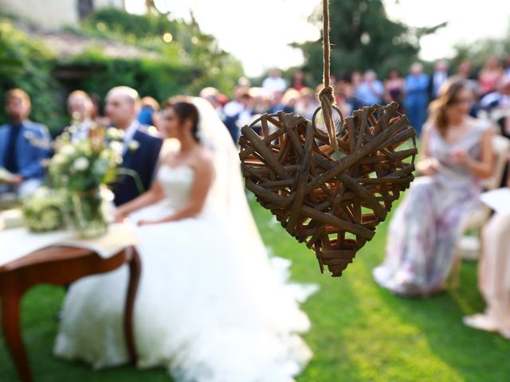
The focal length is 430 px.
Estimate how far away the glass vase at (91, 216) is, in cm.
288.3
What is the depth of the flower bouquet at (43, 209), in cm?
288.9
